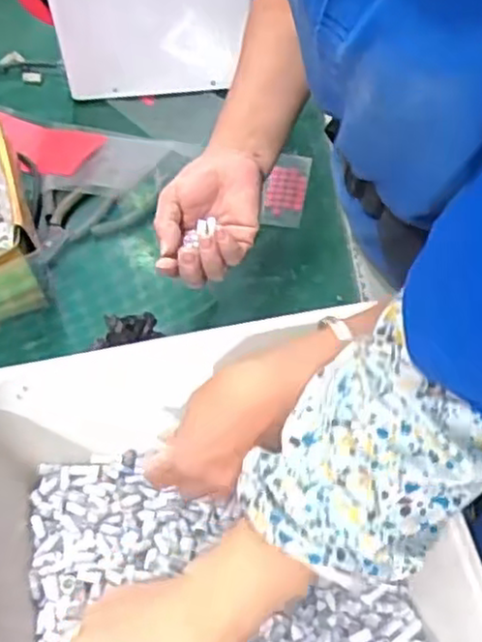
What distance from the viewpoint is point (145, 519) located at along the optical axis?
1.688 ft

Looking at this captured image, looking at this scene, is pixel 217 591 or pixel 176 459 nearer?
pixel 217 591

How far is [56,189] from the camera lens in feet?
2.33

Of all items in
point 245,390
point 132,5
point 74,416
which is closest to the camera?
point 245,390

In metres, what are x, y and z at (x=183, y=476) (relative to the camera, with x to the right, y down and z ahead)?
(-0.033, 0.090, 0.424)

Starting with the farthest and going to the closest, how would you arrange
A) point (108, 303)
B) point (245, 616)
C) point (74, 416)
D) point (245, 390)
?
point (108, 303)
point (74, 416)
point (245, 390)
point (245, 616)

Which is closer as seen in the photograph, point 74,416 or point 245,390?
point 245,390

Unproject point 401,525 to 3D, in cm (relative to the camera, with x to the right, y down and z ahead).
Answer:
(7.6, 9.7, 34.9)

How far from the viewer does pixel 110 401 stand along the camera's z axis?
503 mm

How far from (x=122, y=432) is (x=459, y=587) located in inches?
9.77

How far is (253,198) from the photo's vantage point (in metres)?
0.56

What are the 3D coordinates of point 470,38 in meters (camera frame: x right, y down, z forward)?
(0.120, -0.148, 0.367)

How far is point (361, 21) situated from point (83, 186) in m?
0.35

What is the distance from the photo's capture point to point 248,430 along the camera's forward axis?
41.5 centimetres

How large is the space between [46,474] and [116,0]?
481mm

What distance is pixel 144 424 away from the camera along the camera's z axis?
522mm

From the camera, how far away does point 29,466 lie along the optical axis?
52.4 centimetres

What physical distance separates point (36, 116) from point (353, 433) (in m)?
0.61

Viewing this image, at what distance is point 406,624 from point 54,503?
24.9 cm

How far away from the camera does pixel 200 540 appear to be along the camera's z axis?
0.50 m

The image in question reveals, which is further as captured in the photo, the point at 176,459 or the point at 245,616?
the point at 176,459

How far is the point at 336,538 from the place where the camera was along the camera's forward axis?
343 millimetres

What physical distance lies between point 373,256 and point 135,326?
0.21 meters
